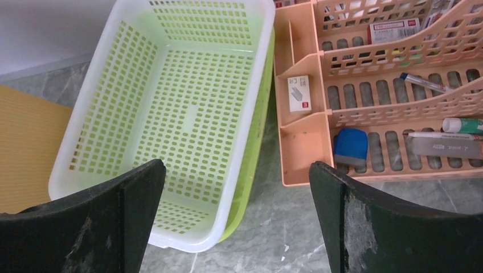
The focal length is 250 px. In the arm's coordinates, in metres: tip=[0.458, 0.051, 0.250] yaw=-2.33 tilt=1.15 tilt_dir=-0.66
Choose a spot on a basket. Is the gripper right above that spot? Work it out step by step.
Basket: pixel (165, 104)
Going straight down, the gripper lands at: (279, 189)
Offset right in the image ≈ -0.196 m
Offset up in the image ≈ 0.150 m
Image right, in the arm's axes = (cos(yaw), sin(yaw)) = (cos(-2.33), sin(-2.33)) = (-0.688, -0.725)
Image up, in the arm's axes = (-sin(yaw), cos(yaw)) = (0.725, -0.688)
Move = offset right · image right + offset up · image up = -0.196 · (-0.688, -0.725) + 0.150 · (0.725, -0.688) = (0.244, 0.039) m
Target = tip + move = (0.458, 0.051) + (0.244, 0.039) = (0.702, 0.090) m
Distance to move = √(0.244² + 0.039²) = 0.247 m
Lined up (within 0.02 m)? 0.247 ≥ 0.02, so no
